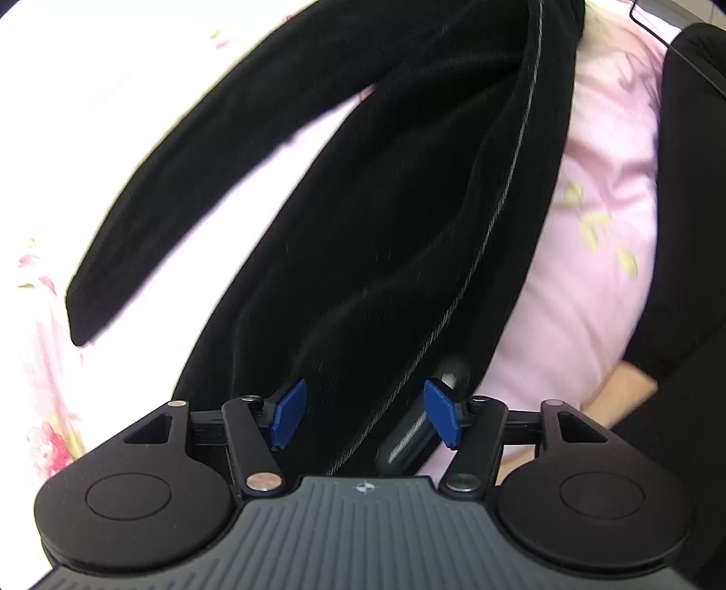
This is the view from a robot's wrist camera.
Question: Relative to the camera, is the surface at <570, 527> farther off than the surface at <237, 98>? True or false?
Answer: False.

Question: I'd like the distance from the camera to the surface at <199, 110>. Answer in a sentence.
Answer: From the lens, the surface at <199, 110> is about 32 centimetres away.

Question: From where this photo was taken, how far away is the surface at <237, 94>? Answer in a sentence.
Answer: The estimated depth of the surface at <237, 94> from the camera is 30 centimetres.

